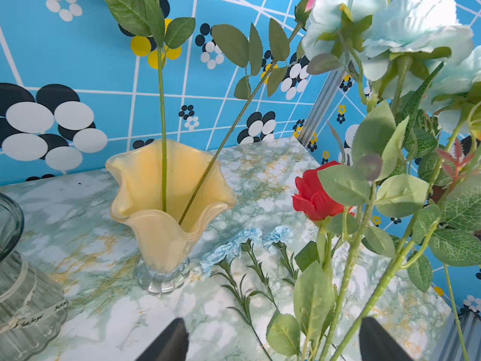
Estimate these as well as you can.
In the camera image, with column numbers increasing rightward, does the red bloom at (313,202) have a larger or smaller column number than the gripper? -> larger
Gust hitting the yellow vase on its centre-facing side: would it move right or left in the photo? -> left
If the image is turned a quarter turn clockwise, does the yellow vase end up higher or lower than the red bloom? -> higher
